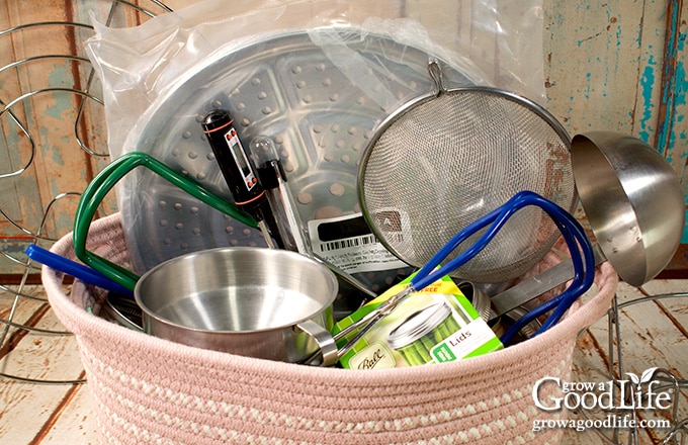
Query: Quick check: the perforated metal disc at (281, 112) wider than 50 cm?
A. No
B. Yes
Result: A
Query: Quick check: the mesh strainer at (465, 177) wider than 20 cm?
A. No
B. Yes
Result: A
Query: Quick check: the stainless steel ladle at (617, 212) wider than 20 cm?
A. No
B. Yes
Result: A
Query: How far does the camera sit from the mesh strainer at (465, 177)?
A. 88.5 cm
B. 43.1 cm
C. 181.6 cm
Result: A
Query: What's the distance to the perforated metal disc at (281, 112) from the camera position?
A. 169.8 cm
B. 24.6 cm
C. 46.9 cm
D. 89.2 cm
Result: D
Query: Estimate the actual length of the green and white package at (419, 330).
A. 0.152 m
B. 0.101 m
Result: B
